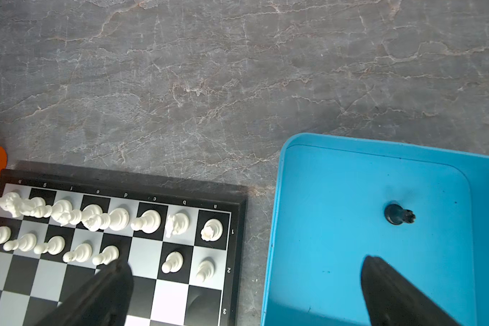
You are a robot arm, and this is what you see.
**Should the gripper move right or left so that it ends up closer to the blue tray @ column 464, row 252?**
right

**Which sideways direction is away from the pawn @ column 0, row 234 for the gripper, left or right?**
right

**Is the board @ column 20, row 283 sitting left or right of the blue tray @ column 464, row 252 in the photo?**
left

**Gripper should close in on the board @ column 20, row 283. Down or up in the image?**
down

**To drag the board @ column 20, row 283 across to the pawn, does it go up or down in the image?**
up

